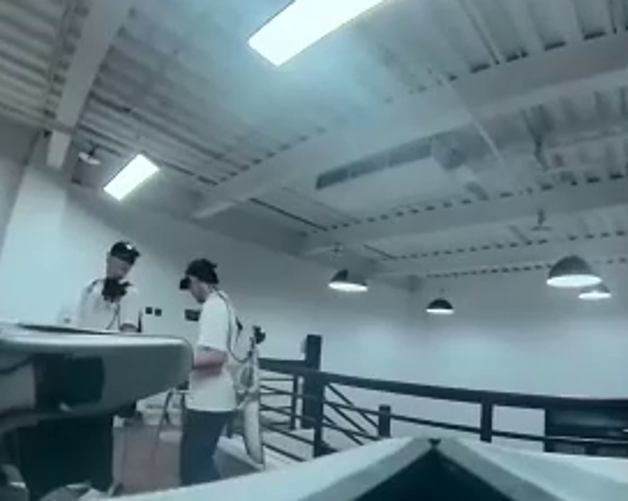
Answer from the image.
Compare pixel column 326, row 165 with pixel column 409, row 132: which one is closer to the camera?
pixel column 409, row 132
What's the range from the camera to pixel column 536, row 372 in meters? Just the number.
4.84
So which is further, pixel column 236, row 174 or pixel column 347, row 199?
pixel column 236, row 174
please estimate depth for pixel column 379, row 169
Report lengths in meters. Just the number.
2.89
